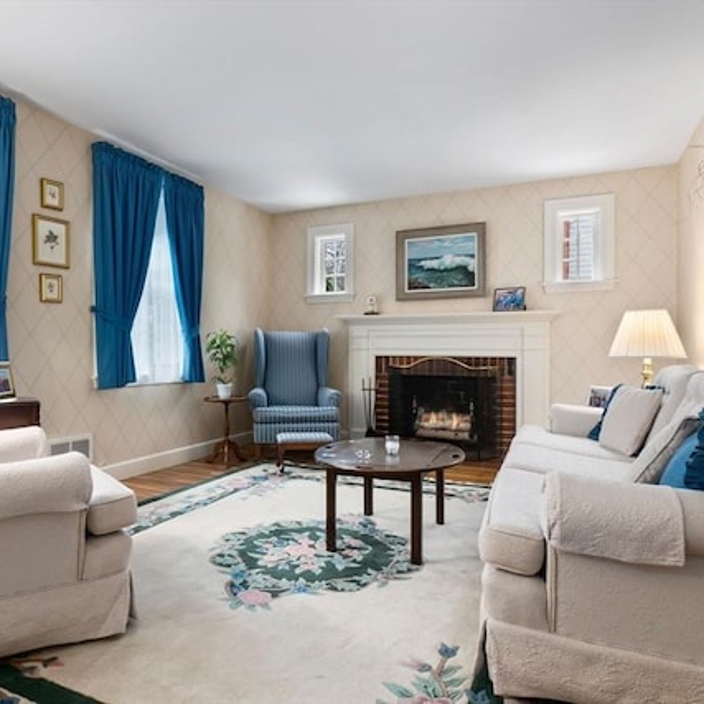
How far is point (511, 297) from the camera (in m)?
5.152
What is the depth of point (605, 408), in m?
3.411
